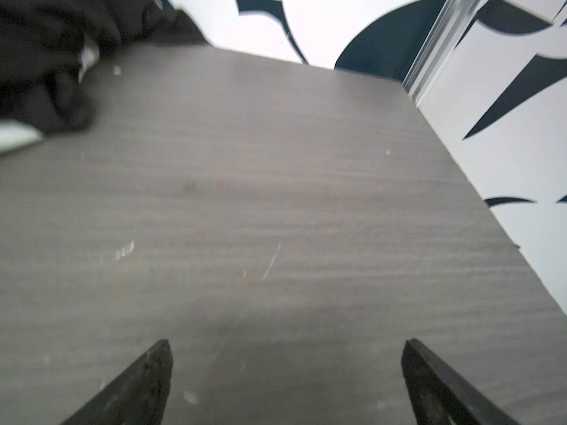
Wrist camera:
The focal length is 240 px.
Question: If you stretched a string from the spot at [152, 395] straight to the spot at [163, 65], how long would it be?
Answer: Around 13.0in.

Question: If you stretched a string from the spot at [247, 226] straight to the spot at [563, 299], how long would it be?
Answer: Around 12.8in.

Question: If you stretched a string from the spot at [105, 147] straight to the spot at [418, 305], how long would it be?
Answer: Around 10.5in.

